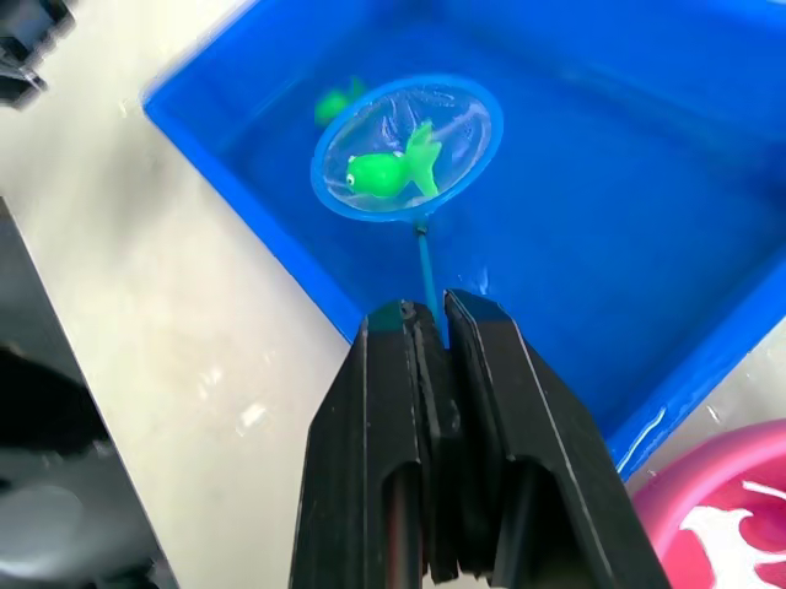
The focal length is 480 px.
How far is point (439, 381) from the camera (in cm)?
6.8
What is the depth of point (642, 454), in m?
0.14
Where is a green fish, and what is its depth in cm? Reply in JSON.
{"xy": [389, 168], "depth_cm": 19.3}
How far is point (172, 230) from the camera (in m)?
0.35
